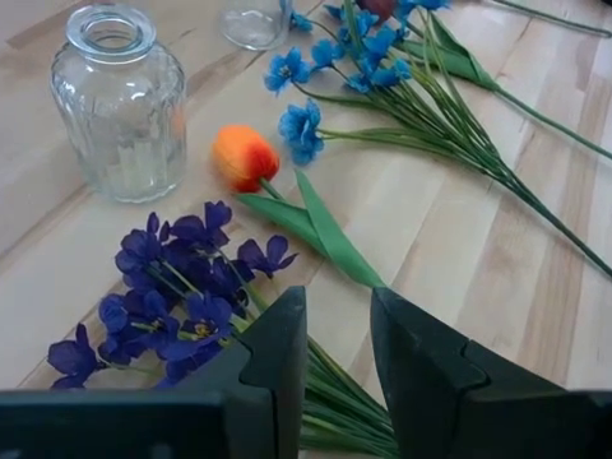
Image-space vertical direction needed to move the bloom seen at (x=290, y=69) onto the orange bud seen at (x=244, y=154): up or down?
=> down
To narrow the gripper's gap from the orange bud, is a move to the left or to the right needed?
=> left
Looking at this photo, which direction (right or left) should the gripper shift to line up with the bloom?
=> left
